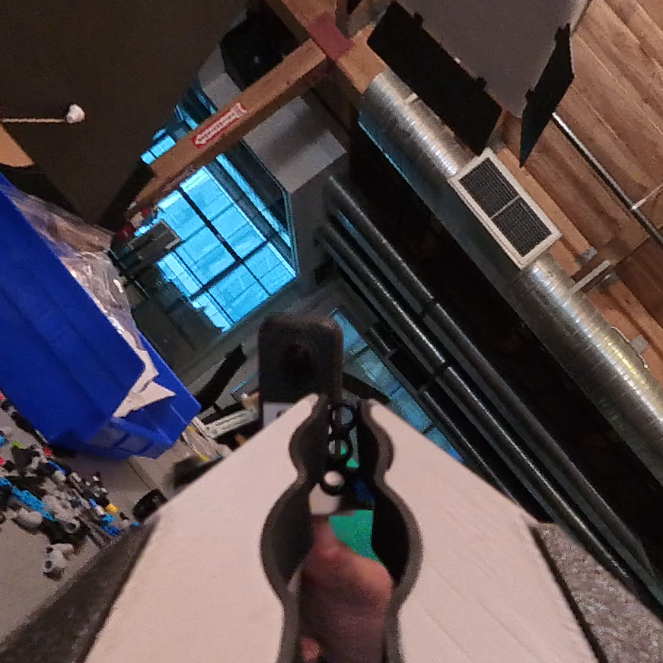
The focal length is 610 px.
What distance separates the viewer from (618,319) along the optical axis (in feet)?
14.482

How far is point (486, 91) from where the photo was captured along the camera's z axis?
0.907 metres

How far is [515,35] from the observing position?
80.5 cm

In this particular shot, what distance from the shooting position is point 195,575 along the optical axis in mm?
80

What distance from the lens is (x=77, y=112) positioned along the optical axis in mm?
489

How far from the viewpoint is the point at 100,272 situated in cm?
63.8
